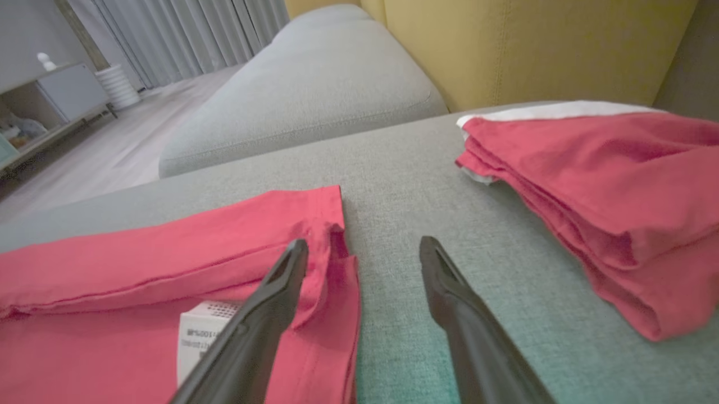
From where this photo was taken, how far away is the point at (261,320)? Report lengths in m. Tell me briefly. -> The point at (261,320) sits 0.073 meters from the camera.
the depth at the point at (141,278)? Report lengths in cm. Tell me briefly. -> Relative to the camera, the point at (141,278) sits at a depth of 16.5 centimeters.
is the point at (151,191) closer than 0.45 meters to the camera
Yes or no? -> Yes
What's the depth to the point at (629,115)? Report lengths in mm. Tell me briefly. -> The estimated depth of the point at (629,115) from the camera is 154 millimeters.
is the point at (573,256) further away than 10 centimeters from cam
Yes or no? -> Yes
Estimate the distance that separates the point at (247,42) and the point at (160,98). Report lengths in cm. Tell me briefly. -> distance from the point at (247,42) to the point at (160,98) is roughly 114.8 centimeters
